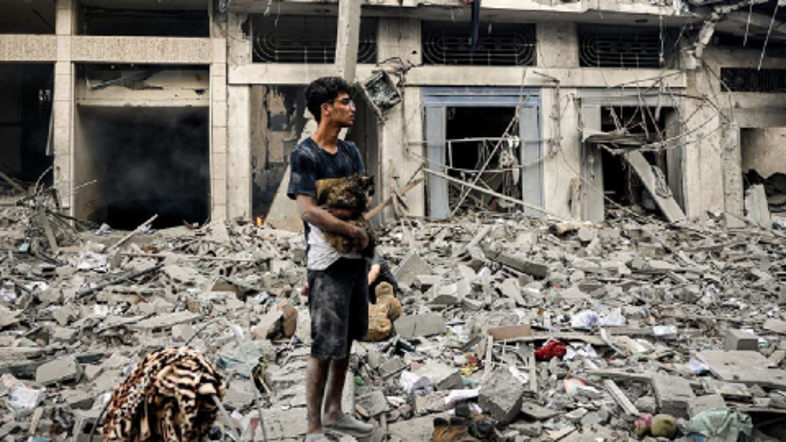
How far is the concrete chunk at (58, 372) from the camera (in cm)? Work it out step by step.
Edge pixels: (34, 378), (81, 368)
Physical size ≈ 37.8 cm
Size in pixels = √((81 - 34)² + (378 - 368)²) = 48 px
Focal length ≈ 560 px
Distance from the camera = focal length × physical size / size in pixels = 560 × 37.8 / 48 = 441.0 cm
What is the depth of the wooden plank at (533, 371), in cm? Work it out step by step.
Edge pixels: (532, 349), (533, 392)
Physical size ≈ 34.1 cm
Size in pixels = √((533 - 532)² + (392 - 349)²) = 43 px
Distance from the camera = focal length × physical size / size in pixels = 560 × 34.1 / 43 = 444.1 cm
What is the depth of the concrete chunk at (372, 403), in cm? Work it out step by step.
Edge pixels: (355, 410), (386, 398)
Physical size ≈ 22.7 cm
Size in pixels = √((386 - 355)² + (410 - 398)²) = 33 px
Distance from the camera = focal length × physical size / size in pixels = 560 × 22.7 / 33 = 385.2 cm
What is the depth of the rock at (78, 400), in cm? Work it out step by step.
Edge pixels: (62, 398), (94, 399)
Physical size ≈ 22.6 cm
Size in pixels = √((94 - 62)² + (399 - 398)²) = 32 px
Distance from the camera = focal length × physical size / size in pixels = 560 × 22.6 / 32 = 395.5 cm
